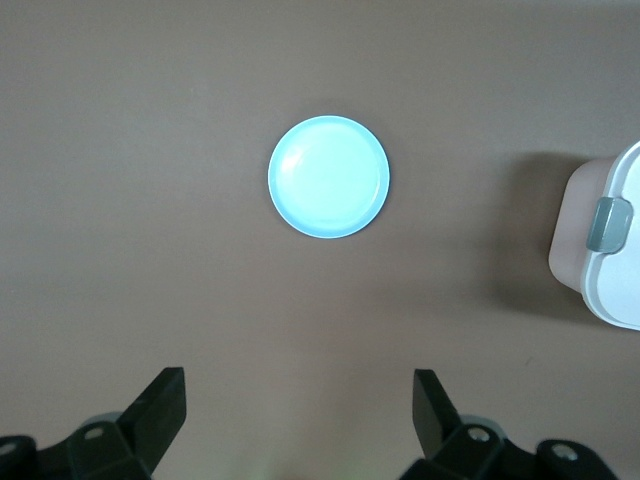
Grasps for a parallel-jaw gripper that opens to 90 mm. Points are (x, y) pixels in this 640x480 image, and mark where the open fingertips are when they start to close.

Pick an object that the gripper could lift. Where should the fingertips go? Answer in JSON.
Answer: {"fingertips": [[336, 186], [393, 188]]}

